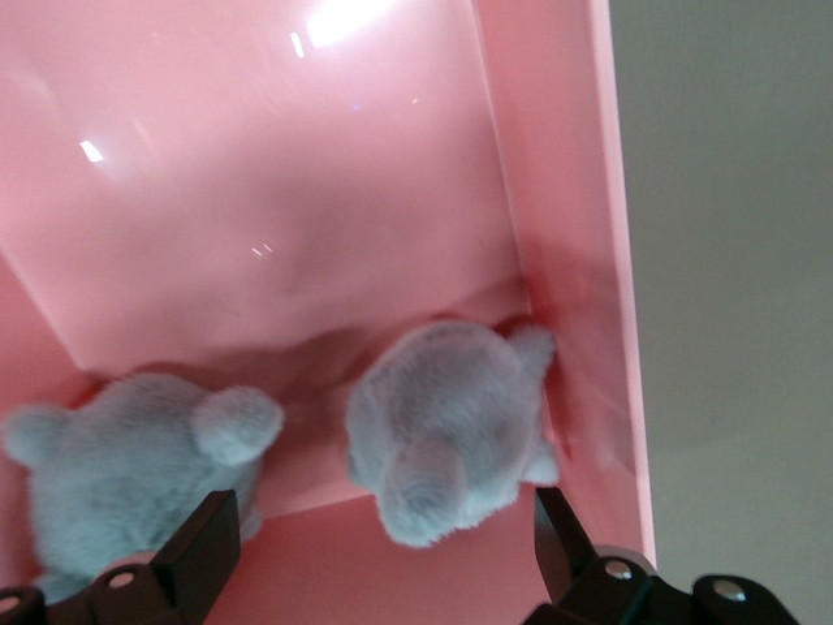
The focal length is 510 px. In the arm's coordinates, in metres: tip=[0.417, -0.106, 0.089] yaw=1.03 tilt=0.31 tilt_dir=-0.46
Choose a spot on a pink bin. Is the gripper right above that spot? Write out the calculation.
Pink bin: pixel (253, 188)
Going straight down, the gripper lands at: (388, 421)
Gap right in the image ≈ -0.055 m
Gap up in the image ≈ 0.084 m
Image right, in the arm's axes = (cos(yaw), sin(yaw)) = (cos(1.03), sin(1.03)) = (0.515, 0.857)
Image up, in the arm's axes = (-sin(yaw), cos(yaw)) = (-0.857, 0.515)
Move = gap right × image right + gap up × image up = -0.055 × (0.515, 0.857) + 0.084 × (-0.857, 0.515) = (-0.100, -0.004) m
Goal = tip + move = (0.417, -0.106) + (-0.100, -0.004) = (0.317, -0.110) m
Distance to move = √((-0.100)² + (-0.004)²) = 0.100 m
Lined up (within 0.02 m)? 0.100 ≥ 0.02, so no
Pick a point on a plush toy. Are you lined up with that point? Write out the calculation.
Plush toy: pixel (444, 416)
Going straight down, the gripper lands at: (388, 421)
Gap right in the image ≈ 0.022 m
Gap up in the image ≈ 0.005 m
Image right, in the arm's axes = (cos(yaw), sin(yaw)) = (cos(1.03), sin(1.03)) = (0.515, 0.857)
Image up, in the arm's axes = (-sin(yaw), cos(yaw)) = (-0.857, 0.515)
Move = gap right × image right + gap up × image up = 0.022 × (0.515, 0.857) + 0.005 × (-0.857, 0.515) = (0.007, 0.021) m
Goal = tip + move = (0.417, -0.106) + (0.007, 0.021) = (0.424, -0.085) m
Distance to move = √(0.007² + 0.021²) = 0.022 m
Lined up (within 0.02 m)? 0.022 ≥ 0.02, so no
